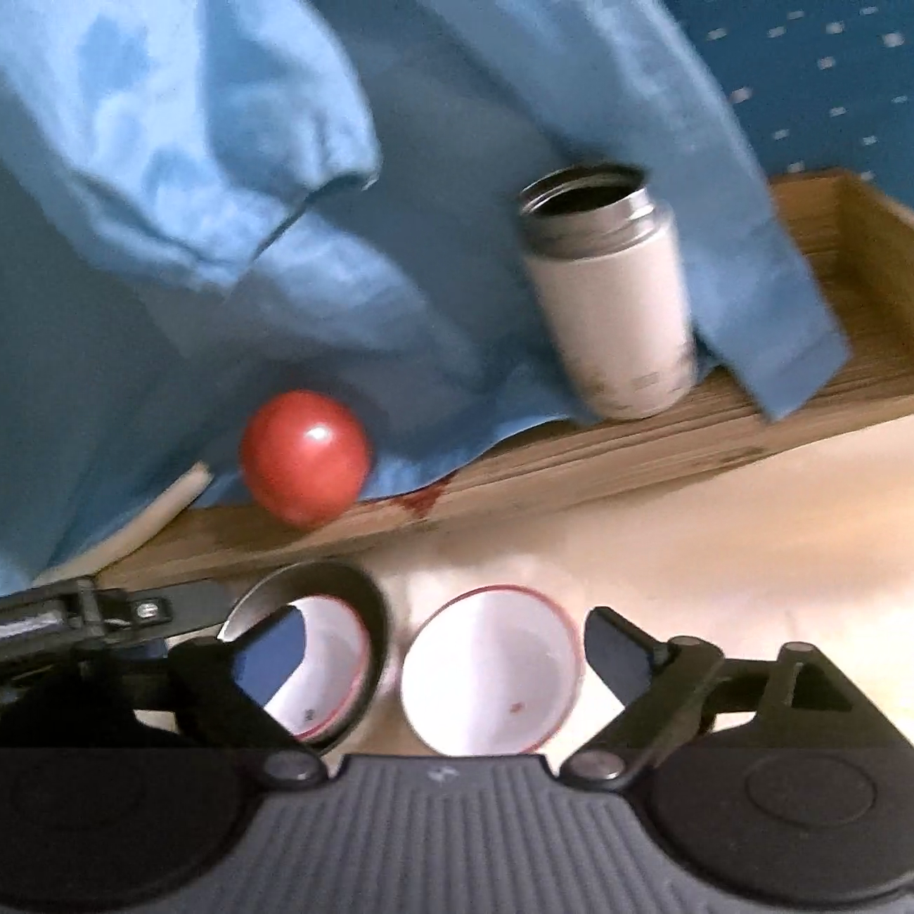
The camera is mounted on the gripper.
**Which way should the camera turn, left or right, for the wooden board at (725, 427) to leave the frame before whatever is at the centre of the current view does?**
Left.

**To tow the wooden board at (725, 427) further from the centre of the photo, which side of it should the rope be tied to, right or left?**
Right.

